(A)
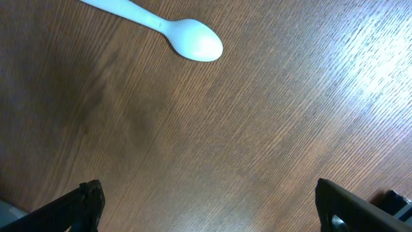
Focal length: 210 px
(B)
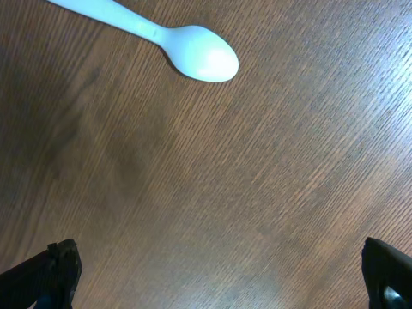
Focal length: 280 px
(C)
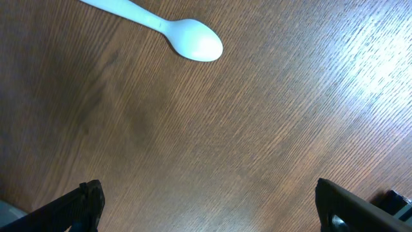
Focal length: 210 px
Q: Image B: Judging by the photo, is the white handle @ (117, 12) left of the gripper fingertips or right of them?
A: left
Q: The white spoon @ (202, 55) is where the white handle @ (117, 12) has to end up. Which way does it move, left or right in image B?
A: right
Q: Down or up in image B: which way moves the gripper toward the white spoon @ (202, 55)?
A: up
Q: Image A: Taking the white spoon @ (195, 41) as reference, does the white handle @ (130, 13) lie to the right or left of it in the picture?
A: left
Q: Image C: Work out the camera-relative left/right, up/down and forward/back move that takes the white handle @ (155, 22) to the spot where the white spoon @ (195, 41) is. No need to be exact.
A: 4 centimetres to the right, 2 centimetres down and 0 centimetres back
